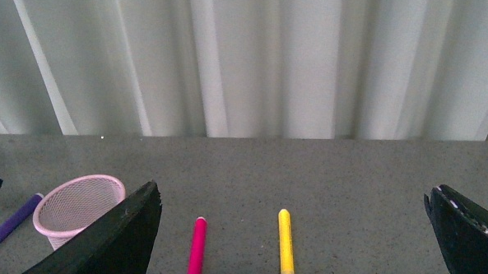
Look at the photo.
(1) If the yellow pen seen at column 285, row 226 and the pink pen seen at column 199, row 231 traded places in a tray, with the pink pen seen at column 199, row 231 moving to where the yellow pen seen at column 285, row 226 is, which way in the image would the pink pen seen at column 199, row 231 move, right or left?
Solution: Right.
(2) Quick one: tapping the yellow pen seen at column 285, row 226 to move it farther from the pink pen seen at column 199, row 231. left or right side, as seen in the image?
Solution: Left.
